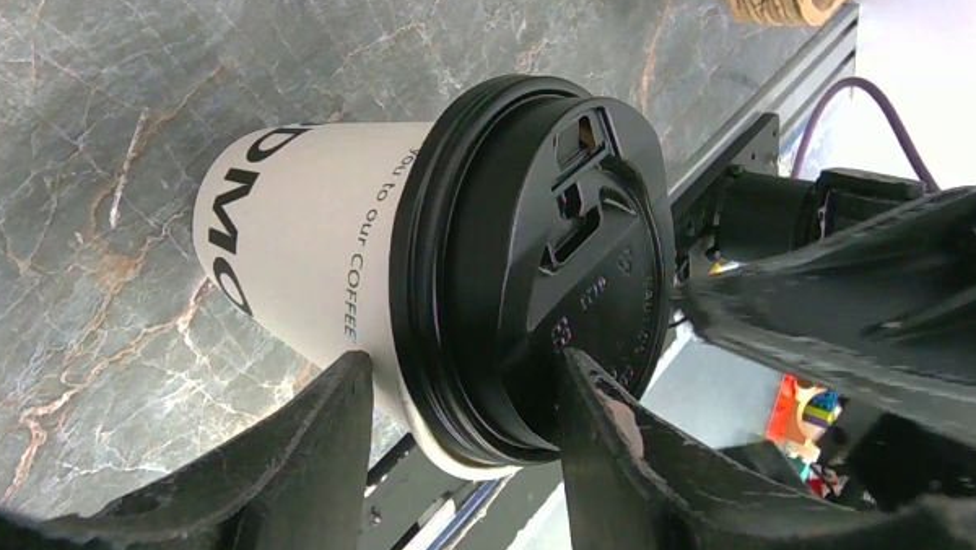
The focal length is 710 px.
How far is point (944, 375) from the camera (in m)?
0.133
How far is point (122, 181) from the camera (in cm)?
19.6
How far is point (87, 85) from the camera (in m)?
0.183
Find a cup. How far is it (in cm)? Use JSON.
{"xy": [448, 244], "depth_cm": 13.5}
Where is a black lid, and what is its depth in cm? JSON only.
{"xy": [529, 256], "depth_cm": 13.4}
